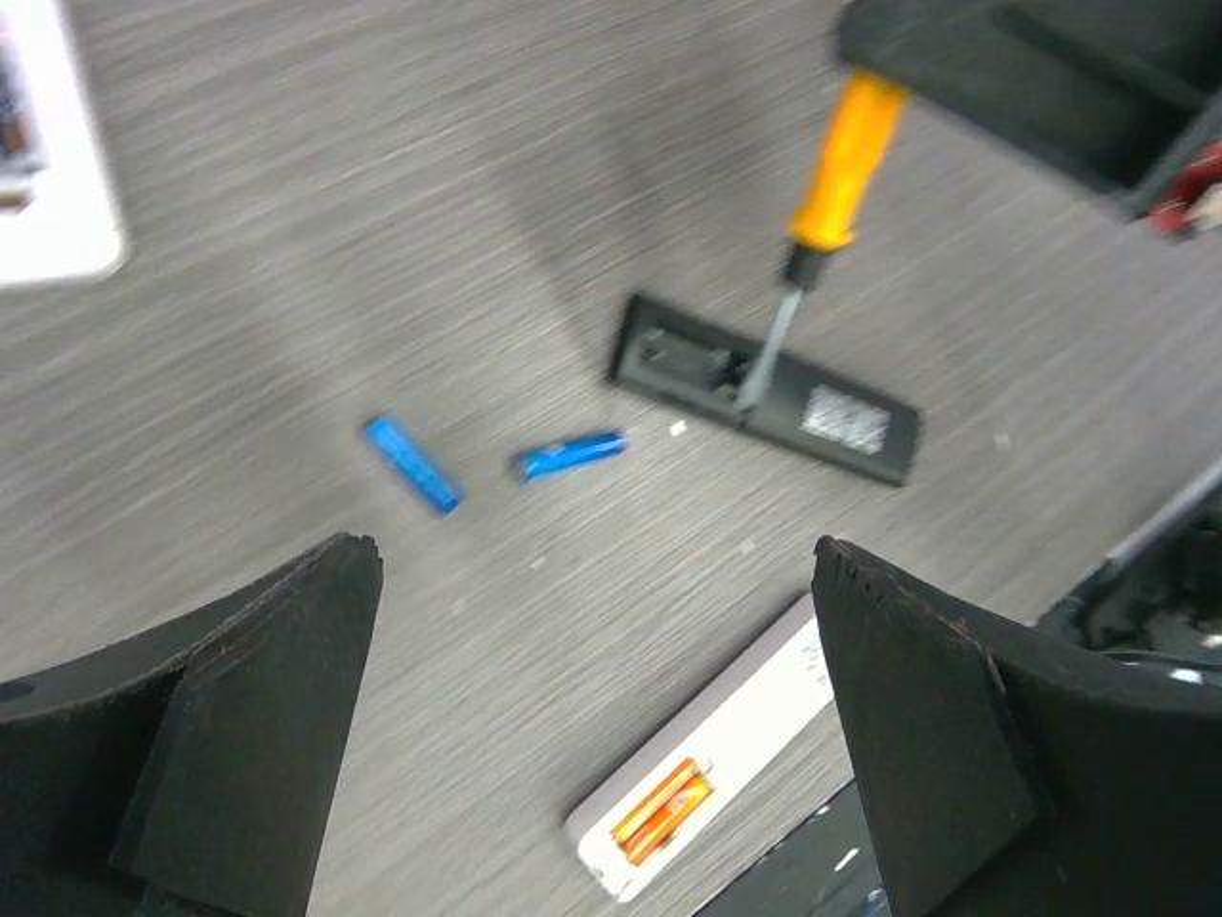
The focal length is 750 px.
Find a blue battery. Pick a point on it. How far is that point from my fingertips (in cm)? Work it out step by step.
Where the fingertips would meet: at (595, 554), depth ≈ 14.9 cm
Blue battery: at (392, 440), depth ≈ 26.3 cm
Ahead = object depth - fingertip depth = 26.3 - 14.9 = 11.4 cm
Right of the fingertips ≈ -7.4 cm
Down from the fingertips ≈ -2.6 cm
Distance = √(ahead² + right² + down²) = √(11.4² + (-7.4)² + (-2.6)²) = 13.8 cm
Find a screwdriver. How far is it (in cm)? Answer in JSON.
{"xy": [871, 104], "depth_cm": 19.3}
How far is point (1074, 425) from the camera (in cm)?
40.4
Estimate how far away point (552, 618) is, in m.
0.295
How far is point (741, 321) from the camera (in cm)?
32.4
